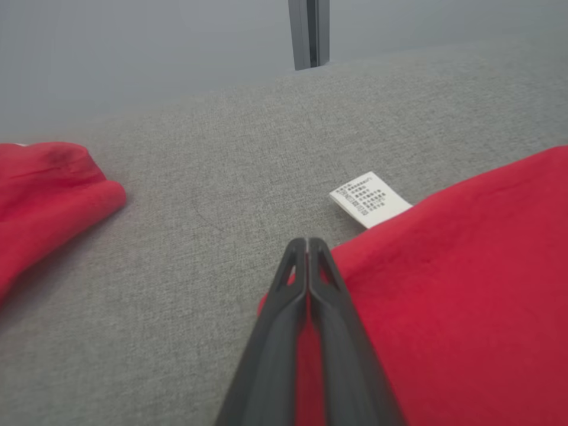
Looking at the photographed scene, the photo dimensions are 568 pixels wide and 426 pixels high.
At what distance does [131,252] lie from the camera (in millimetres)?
149

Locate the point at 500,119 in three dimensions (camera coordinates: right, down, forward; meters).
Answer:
(0.140, -0.062, 0.176)

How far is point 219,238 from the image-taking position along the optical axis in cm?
14.6

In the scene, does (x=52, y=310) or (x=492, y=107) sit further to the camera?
(x=492, y=107)

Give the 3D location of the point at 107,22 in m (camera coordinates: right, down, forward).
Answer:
(-0.261, -0.285, 0.458)

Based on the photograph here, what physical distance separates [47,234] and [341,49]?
56.2 cm

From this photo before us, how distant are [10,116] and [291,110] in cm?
57.9

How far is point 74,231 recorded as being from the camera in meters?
0.150

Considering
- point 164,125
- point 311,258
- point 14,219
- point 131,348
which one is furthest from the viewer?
point 164,125

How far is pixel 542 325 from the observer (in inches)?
3.62

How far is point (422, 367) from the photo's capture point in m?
0.091

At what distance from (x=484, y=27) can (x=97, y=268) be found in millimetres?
740

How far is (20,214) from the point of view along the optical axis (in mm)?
145

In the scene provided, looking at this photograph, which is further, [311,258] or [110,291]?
[110,291]

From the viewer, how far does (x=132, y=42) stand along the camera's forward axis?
0.483 m

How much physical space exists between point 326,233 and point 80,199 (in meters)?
0.126

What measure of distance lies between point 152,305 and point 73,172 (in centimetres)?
8.9

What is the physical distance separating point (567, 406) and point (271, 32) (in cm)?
57.1

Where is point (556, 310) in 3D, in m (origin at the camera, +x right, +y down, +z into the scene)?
(0.101, 0.036, 0.094)

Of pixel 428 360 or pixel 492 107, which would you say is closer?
pixel 428 360

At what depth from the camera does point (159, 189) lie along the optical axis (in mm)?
179

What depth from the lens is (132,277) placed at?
0.458 feet

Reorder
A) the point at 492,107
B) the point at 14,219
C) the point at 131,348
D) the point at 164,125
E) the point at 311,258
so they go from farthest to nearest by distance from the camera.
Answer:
the point at 164,125
the point at 492,107
the point at 14,219
the point at 131,348
the point at 311,258
